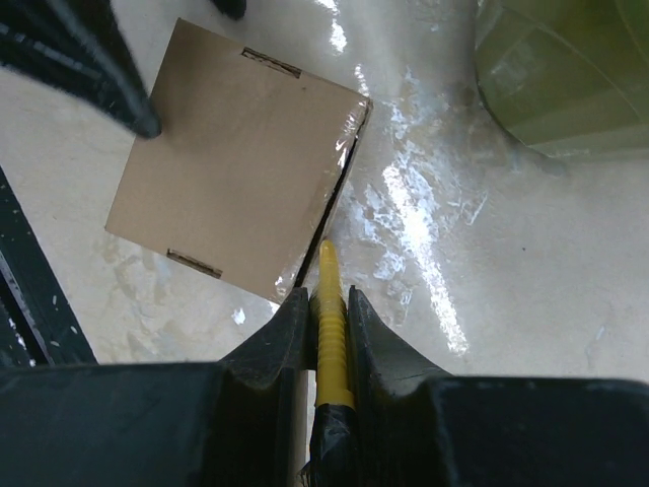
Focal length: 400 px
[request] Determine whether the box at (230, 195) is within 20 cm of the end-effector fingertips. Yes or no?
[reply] yes
